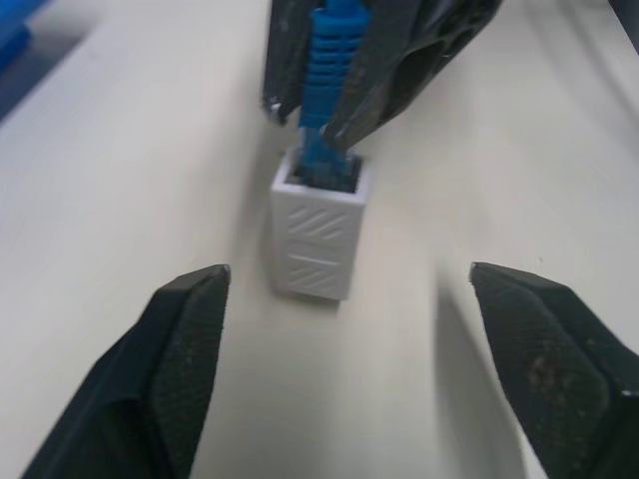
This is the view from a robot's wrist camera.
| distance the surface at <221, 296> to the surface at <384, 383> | 4.8 centimeters. |
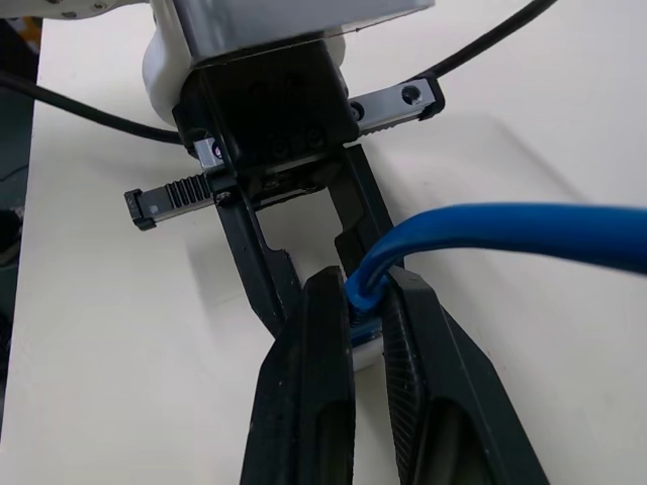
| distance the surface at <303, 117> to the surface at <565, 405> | 12.5 centimeters. |
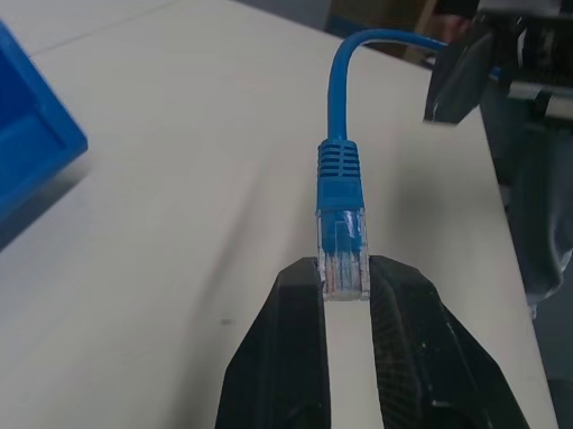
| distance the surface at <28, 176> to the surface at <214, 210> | 9.4 centimeters. |
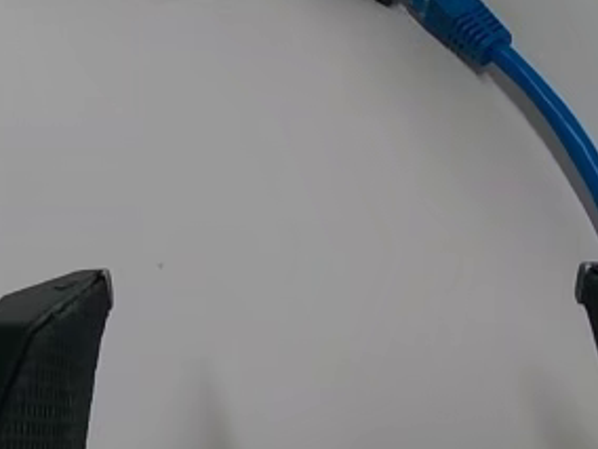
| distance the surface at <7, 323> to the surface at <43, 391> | 0.8 centimeters. |
